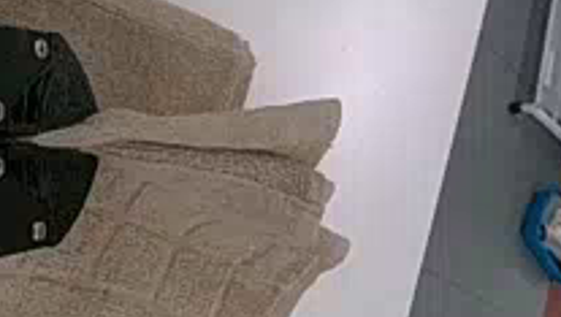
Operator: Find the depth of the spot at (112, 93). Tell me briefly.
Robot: Estimated at 313 mm.
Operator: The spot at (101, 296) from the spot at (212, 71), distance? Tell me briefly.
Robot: My estimate is 137 mm.
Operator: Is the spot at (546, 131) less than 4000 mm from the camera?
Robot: yep
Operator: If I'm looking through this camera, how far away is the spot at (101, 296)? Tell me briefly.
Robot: 301 mm from the camera.
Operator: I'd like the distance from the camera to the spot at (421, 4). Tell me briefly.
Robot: Close to 478 mm.
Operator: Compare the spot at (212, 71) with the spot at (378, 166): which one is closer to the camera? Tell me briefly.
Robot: It looks like the spot at (212, 71) is nearer.
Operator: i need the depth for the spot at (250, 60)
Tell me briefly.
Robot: Close to 356 mm.
